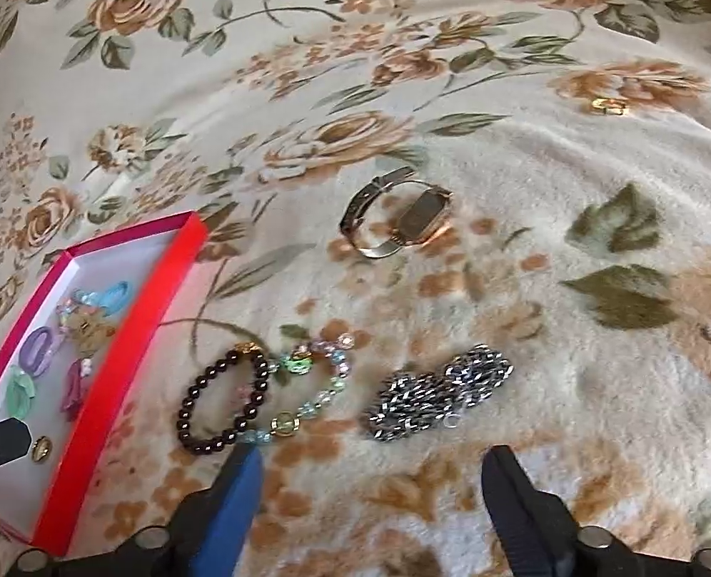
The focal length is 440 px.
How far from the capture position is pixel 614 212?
0.207 m

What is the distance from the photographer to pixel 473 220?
0.810 ft

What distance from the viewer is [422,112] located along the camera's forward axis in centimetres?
36.4

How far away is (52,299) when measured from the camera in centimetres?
40.4

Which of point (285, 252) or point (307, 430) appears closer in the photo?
point (307, 430)

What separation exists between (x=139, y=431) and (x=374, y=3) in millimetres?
552

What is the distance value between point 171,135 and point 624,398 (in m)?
0.643

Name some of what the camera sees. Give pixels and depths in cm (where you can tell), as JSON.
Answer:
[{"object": "red-rimmed white tray", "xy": [123, 348], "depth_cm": 26.9}, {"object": "silver chain", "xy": [440, 394]}, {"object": "pastel bead bracelet", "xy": [313, 387]}, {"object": "watch", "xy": [397, 216], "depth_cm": 28.0}, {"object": "dark bead bracelet", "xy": [223, 401]}, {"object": "small gold ring", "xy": [608, 105]}]

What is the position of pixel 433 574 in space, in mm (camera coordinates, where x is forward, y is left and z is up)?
(119, -25, -92)

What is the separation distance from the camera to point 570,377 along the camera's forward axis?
156 millimetres

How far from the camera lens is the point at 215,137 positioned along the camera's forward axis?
0.527 metres

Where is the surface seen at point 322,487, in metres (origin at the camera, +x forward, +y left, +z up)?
(0.161, 0.014, -0.078)

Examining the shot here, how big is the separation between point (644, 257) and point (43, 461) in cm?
41.1

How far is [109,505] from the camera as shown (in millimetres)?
198

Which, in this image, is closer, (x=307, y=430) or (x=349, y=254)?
(x=307, y=430)

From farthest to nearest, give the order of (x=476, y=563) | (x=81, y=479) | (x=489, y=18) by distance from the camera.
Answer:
1. (x=489, y=18)
2. (x=81, y=479)
3. (x=476, y=563)

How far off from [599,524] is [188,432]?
196 mm

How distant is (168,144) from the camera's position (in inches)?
22.89
